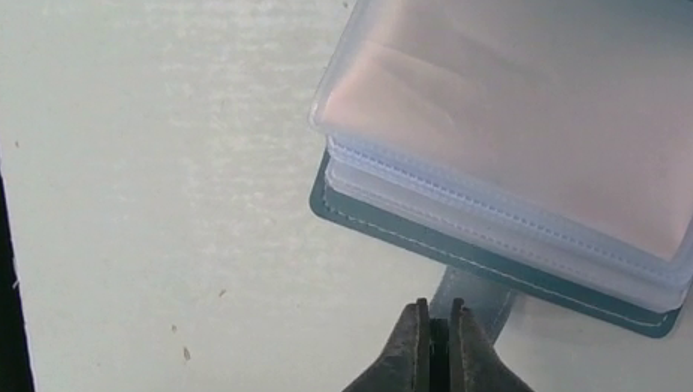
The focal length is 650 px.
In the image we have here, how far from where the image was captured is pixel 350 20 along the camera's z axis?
0.503 ft

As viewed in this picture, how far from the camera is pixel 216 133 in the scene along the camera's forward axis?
7.48 inches

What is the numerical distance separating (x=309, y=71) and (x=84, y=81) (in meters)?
0.066

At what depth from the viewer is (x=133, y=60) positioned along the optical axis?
7.59 inches

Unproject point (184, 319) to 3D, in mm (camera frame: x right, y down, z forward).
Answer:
(-48, 38, 204)

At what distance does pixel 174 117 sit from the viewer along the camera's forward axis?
0.193 metres

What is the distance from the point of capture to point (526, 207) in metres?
0.146

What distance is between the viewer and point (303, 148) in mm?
184

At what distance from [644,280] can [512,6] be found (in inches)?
2.86

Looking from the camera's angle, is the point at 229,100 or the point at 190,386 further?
the point at 190,386

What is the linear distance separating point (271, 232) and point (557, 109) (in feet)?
0.292

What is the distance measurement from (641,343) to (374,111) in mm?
97

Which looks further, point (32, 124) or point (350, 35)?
point (32, 124)

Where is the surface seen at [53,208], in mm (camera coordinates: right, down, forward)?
(-87, 4, 209)

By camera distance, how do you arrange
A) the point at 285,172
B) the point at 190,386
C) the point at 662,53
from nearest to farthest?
the point at 662,53 → the point at 285,172 → the point at 190,386

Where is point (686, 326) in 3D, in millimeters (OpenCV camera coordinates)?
(92, 35, 162)

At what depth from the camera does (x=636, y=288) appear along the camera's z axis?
0.151 metres

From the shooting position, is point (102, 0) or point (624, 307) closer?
point (624, 307)

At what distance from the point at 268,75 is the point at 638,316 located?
118 millimetres

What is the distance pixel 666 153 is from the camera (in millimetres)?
140

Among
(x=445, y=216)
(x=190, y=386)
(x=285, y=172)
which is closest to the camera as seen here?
(x=445, y=216)

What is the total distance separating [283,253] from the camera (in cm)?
19.1

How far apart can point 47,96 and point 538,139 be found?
0.465 feet
